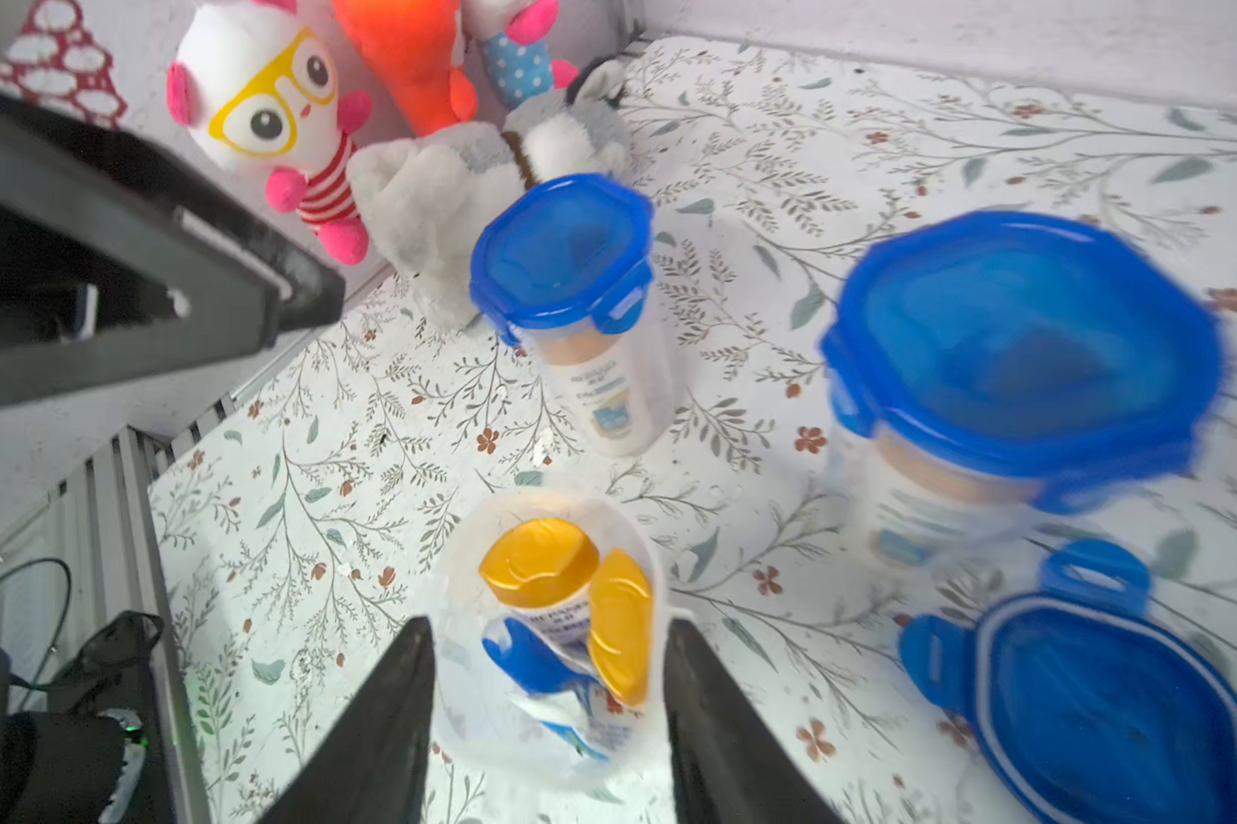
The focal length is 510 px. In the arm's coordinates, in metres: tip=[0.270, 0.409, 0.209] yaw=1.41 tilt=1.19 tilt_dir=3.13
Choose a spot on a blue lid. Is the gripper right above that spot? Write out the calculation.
Blue lid: at (1119, 734)
Where the gripper would land: (631, 708)
Offset right in the image: about 0.162 m
Offset up in the image: about 0.003 m
Image right, in the arm's axes = (cos(yaw), sin(yaw)) = (cos(1.41), sin(1.41)) = (0.160, 0.987)
Image up, in the arm's axes = (-sin(yaw), cos(yaw)) = (-0.987, 0.160)
Move = offset right * image right + offset up * image up = 0.162 * (0.160, 0.987) + 0.003 * (-0.987, 0.160) = (0.023, 0.160) m
Target = tip + move = (0.270, 0.409) + (0.023, 0.160) = (0.293, 0.569) m
Length of the move = sqrt(0.023^2 + 0.160^2) = 0.162 m
Lined up (within 0.02 m)? 0.162 >= 0.02, so no
